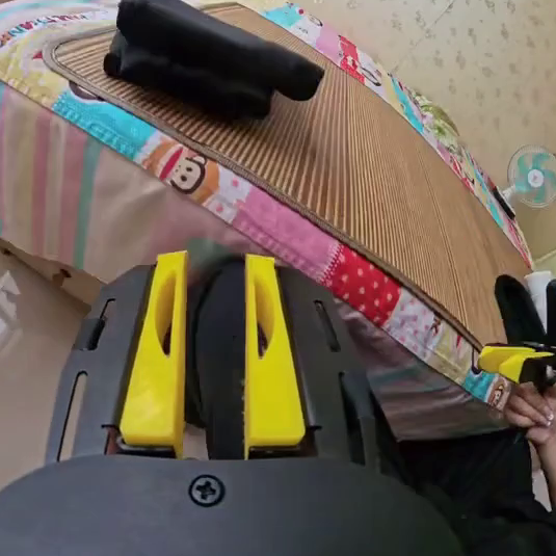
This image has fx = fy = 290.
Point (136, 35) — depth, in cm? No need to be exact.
Point (136, 35) sits about 20 cm away.
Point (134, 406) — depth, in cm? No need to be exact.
Point (134, 406) sits about 6 cm away.
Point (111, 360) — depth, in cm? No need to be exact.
Point (111, 360) sits about 7 cm away.
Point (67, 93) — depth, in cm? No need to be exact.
Point (67, 93) sits about 20 cm away.
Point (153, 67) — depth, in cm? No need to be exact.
Point (153, 67) sits about 23 cm away.
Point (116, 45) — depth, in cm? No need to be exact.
Point (116, 45) sits about 21 cm away.
